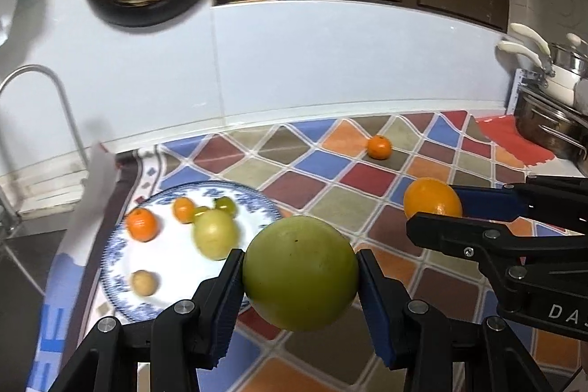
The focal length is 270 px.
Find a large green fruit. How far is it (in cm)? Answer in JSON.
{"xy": [299, 271], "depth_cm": 9.3}
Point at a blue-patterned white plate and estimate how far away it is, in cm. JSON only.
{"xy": [170, 255], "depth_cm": 27.0}
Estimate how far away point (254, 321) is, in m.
0.215
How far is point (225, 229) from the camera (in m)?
0.257
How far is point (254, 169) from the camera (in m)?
0.415
